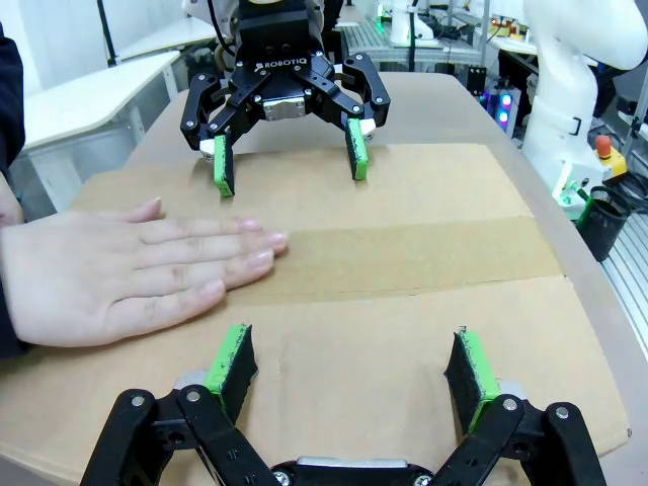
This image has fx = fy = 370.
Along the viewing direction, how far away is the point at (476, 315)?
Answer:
16.3 centimeters
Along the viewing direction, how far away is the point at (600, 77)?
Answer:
153.2 centimeters
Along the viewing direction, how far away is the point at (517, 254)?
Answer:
18.7 centimeters
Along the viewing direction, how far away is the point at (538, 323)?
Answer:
15.4 centimeters
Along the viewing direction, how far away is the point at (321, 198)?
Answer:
23.4 centimeters
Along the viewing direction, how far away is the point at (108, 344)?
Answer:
15.9 centimeters
